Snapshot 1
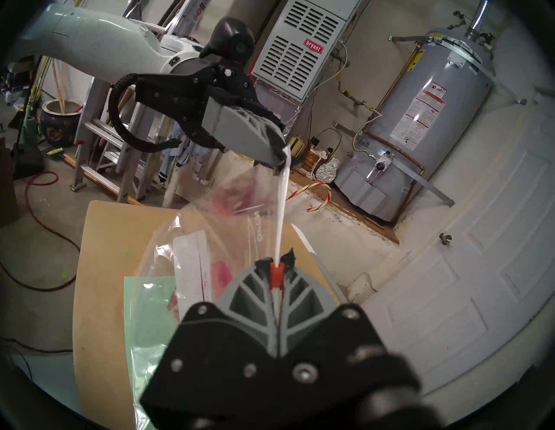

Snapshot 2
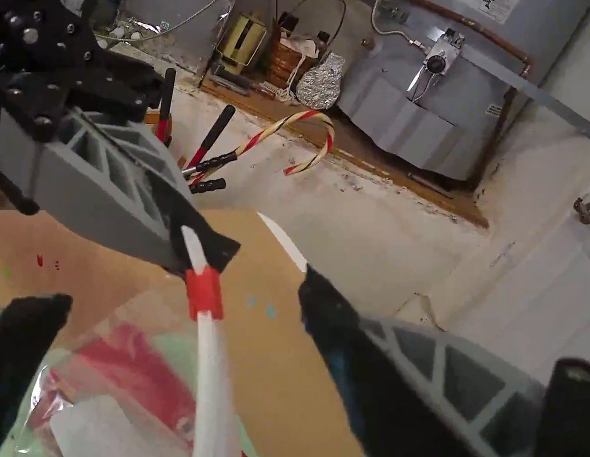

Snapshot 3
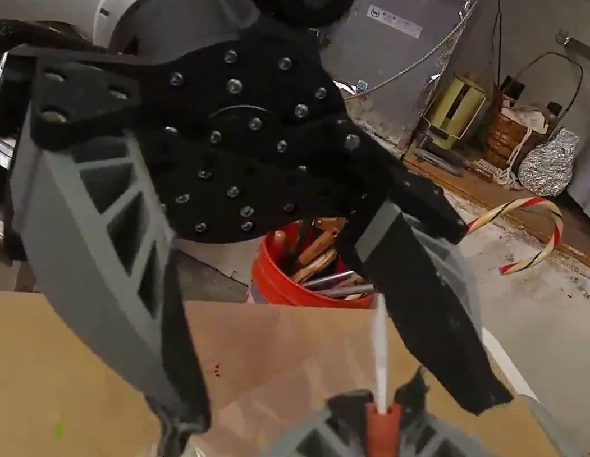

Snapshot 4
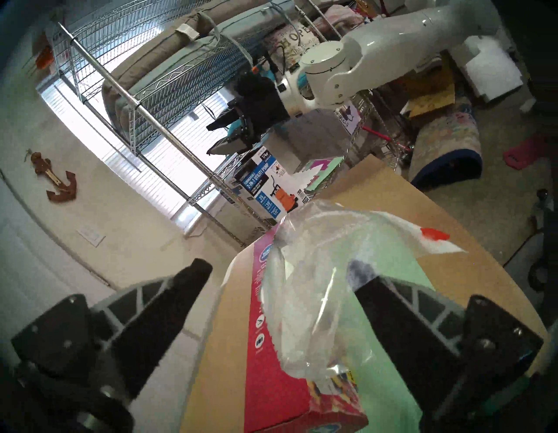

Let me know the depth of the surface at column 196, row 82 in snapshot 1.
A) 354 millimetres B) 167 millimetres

B

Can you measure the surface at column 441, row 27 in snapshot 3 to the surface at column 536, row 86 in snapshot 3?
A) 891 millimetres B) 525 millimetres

B

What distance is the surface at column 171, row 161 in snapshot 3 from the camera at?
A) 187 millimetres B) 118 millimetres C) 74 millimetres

A

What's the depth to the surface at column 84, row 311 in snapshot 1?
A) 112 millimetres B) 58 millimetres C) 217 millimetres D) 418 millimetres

C

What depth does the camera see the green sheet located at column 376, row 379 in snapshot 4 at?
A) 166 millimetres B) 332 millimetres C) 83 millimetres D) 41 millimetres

A

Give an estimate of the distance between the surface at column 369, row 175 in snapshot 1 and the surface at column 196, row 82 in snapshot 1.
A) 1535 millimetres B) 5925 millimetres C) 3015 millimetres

A

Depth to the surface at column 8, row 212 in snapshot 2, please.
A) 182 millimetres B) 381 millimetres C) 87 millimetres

B

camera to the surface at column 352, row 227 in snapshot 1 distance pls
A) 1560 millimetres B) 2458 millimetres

A

